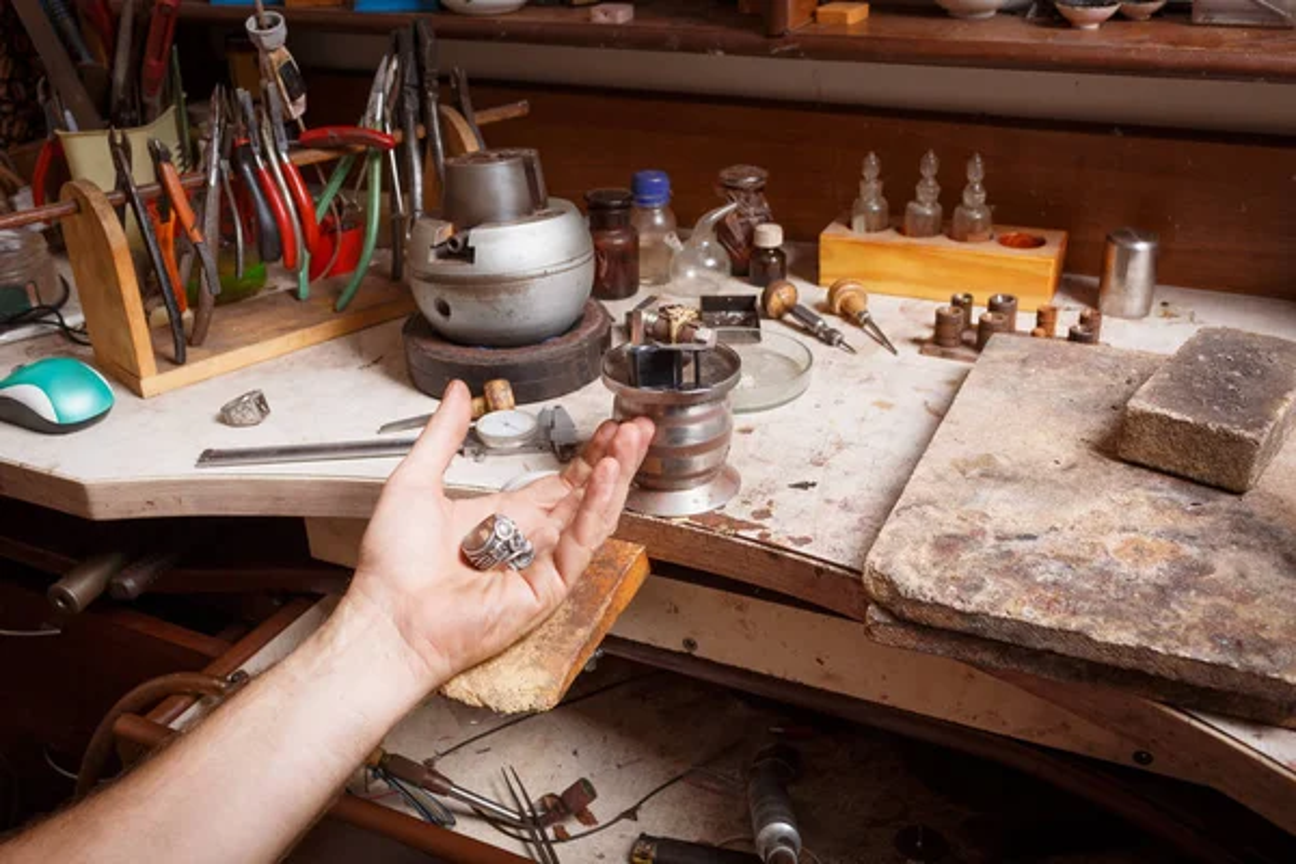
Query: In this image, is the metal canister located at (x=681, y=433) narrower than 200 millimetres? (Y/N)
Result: Y
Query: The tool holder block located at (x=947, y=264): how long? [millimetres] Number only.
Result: 162
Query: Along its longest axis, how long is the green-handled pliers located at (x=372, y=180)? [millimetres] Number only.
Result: 167
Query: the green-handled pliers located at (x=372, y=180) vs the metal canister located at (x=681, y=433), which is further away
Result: green-handled pliers
